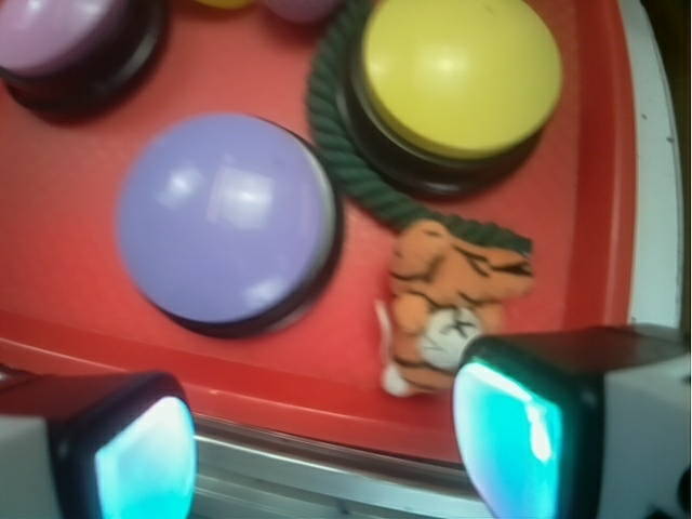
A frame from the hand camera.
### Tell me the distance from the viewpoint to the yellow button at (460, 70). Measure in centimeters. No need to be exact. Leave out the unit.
11

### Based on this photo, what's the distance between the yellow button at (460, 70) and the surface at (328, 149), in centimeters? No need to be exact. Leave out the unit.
5

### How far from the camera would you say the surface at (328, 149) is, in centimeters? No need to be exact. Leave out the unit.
14

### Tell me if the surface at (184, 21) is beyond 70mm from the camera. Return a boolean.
true

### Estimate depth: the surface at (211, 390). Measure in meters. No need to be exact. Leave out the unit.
0.13

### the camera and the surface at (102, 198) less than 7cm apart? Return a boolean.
false

